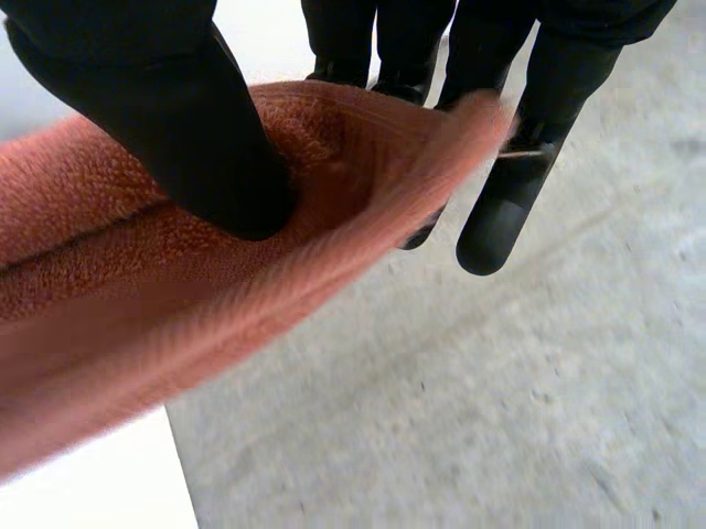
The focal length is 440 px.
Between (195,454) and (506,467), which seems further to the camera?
(195,454)

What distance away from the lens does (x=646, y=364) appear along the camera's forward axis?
0.634 metres

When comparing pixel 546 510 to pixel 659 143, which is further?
pixel 659 143

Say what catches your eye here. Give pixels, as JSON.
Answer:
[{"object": "towel", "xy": [111, 287]}]

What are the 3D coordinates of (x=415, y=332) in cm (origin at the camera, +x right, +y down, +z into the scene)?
(11.3, 12.2, 74.4)

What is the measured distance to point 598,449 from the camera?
0.604 m

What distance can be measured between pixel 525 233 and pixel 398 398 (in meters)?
0.364

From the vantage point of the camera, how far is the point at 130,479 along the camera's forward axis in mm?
609

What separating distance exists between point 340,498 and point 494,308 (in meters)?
0.390

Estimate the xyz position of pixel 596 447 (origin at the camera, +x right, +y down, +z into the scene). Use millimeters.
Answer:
(347, 263, 605)

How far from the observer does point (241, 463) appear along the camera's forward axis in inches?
28.50

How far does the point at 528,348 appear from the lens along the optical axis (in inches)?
26.98

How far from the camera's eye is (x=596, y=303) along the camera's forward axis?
0.689 meters

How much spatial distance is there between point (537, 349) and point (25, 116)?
922mm

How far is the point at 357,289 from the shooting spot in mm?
807

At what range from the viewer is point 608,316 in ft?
2.216

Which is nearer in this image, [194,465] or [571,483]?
[571,483]

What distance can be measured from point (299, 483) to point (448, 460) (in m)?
0.237
